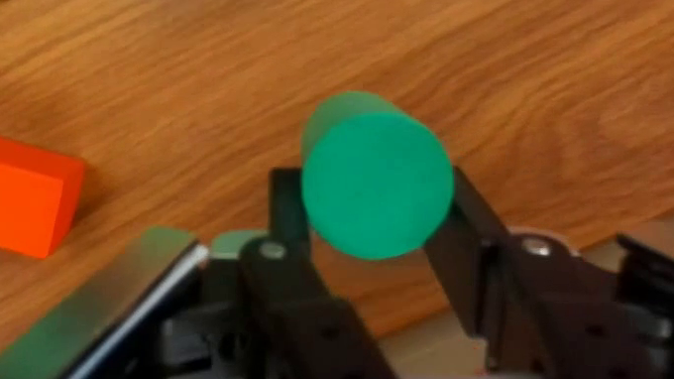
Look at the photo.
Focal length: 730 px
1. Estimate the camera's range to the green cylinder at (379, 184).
15.0 cm
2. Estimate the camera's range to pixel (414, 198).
15.1 cm
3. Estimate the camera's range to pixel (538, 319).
10.6 cm
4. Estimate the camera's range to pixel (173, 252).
11.9 cm
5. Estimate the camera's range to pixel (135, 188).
26.6 cm
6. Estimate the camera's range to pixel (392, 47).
25.8 cm
